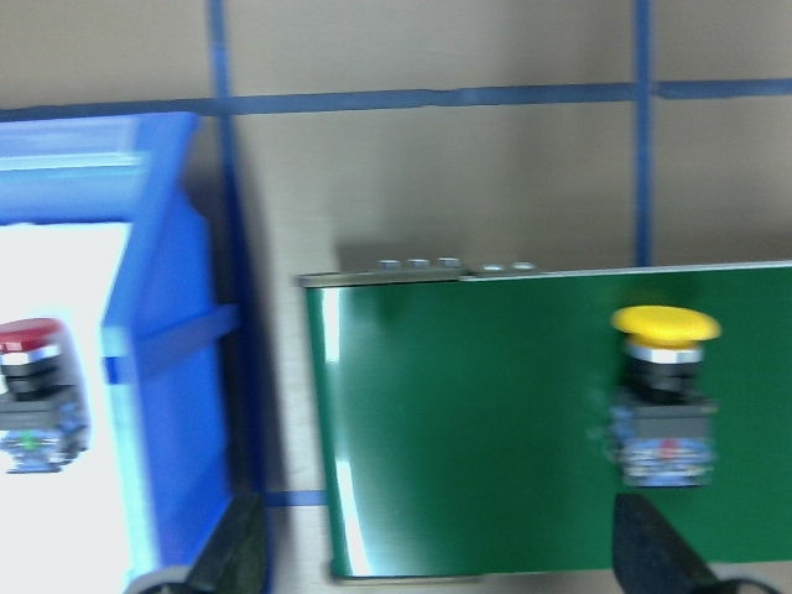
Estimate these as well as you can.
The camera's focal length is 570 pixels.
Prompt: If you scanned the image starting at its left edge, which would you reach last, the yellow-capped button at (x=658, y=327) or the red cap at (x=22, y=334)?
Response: the yellow-capped button

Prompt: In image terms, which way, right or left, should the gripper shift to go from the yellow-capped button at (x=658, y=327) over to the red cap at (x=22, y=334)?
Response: left

